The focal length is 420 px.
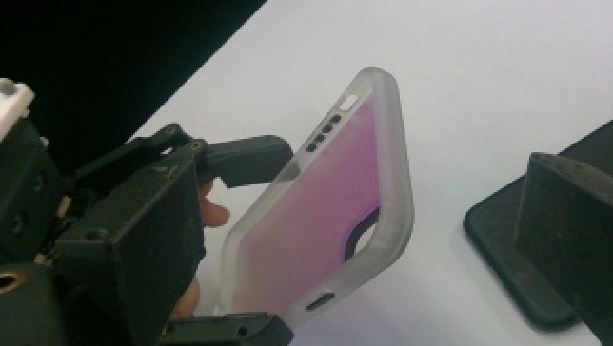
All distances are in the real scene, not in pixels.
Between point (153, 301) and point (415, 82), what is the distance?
0.925ft

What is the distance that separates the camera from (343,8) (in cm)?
42.1

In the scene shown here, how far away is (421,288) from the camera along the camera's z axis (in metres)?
0.230

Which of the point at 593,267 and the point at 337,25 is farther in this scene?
the point at 337,25

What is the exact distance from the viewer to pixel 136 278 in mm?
71

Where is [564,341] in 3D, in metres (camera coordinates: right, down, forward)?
(0.119, 0.078, 0.181)

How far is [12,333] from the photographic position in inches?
2.22

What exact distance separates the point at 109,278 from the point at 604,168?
0.231 meters

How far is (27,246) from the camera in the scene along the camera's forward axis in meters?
0.157

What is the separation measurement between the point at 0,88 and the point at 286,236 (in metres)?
0.117

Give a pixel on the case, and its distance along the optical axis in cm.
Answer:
[328,215], 15.1 cm

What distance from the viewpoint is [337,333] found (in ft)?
0.791

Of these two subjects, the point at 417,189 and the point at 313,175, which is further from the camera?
the point at 417,189

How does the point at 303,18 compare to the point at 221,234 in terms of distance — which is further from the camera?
the point at 303,18

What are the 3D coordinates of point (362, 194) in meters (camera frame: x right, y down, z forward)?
(0.018, 0.007, 0.132)

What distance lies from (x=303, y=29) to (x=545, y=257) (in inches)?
15.50

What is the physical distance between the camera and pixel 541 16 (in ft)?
0.950

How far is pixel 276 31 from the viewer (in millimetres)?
466
